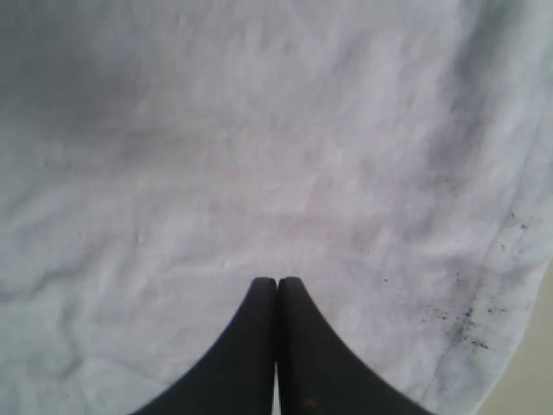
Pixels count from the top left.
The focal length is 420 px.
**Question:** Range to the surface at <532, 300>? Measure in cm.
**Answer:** 16.7

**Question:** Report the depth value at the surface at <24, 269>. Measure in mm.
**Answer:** 237

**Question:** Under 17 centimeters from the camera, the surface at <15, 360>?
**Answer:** No.

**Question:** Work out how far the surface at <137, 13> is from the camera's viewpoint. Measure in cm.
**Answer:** 18.0

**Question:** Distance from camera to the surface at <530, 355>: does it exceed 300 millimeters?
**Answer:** No.

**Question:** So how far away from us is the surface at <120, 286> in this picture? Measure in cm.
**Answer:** 22.2

